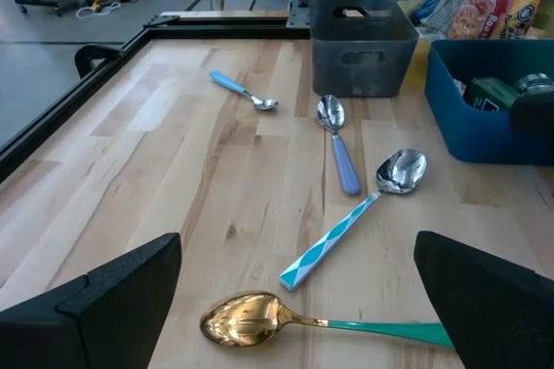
**Question:** Sideways, where's the gold spoon at pixel x=242, y=321 compared to the fingertips in centimeters? No need to be exact. Spell it out.
**Answer:** left three centimetres

**Question:** How much distance separates the camera from the gold spoon at pixel x=242, y=321 in centimeters? No need to be exact. Spell it out.
**Answer:** twenty-three centimetres

**Question:** Using the camera on my hand, how far up or down is the gold spoon at pixel x=242, y=321 from where I point in centimeters? No need to be exact. Spell it out.
**Answer:** down eleven centimetres

